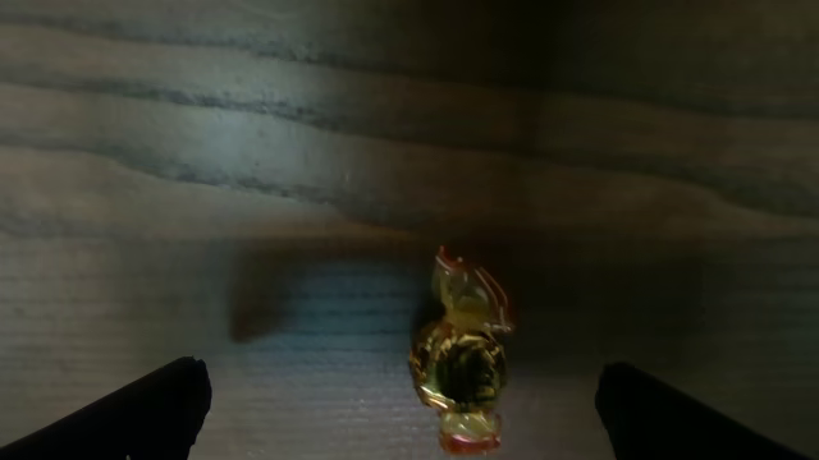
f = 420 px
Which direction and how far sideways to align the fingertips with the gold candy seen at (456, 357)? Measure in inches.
right 0.4 in
